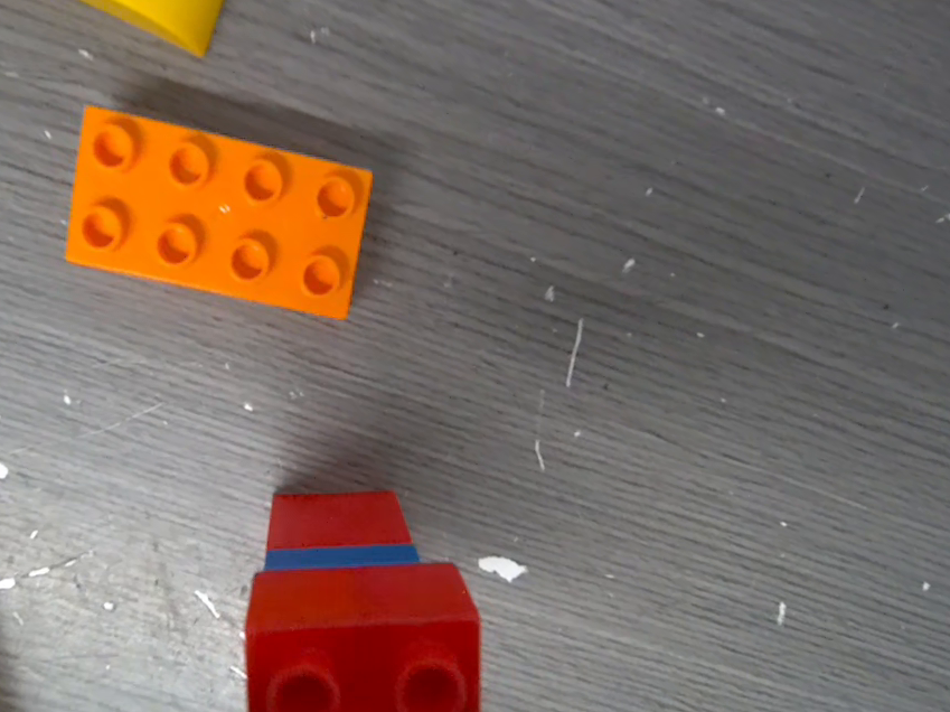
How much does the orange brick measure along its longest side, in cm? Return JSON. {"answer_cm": 6.1}
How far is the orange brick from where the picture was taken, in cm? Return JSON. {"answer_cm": 16.0}
